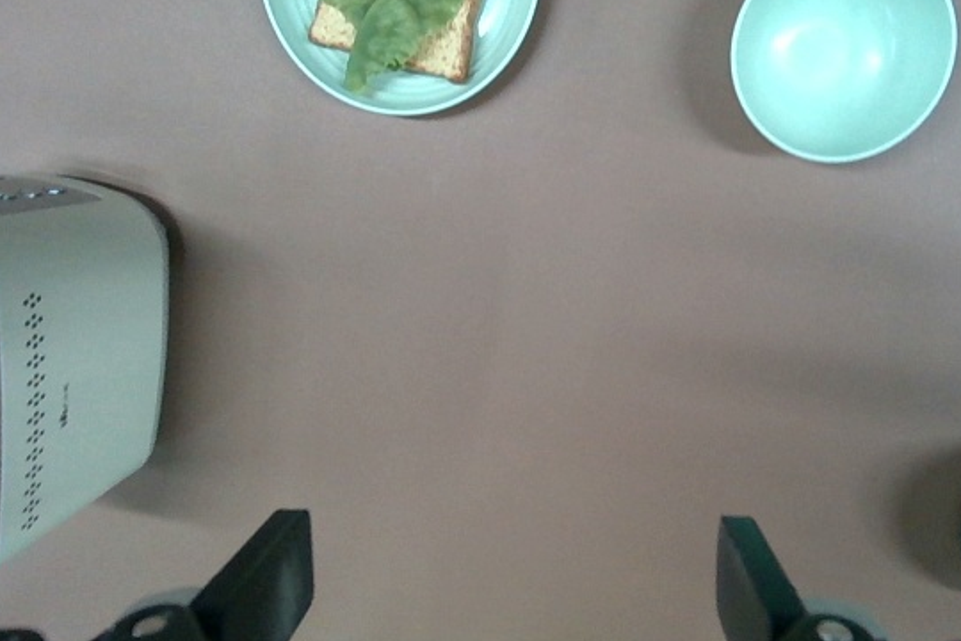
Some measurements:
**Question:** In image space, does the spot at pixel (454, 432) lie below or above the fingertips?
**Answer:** above

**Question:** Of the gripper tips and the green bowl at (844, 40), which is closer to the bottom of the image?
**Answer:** the gripper tips

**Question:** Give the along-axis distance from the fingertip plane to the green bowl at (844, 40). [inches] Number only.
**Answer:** 12.5

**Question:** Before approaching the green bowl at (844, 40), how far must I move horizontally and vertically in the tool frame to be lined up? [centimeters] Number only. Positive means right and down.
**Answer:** [+20.2, -20.6]

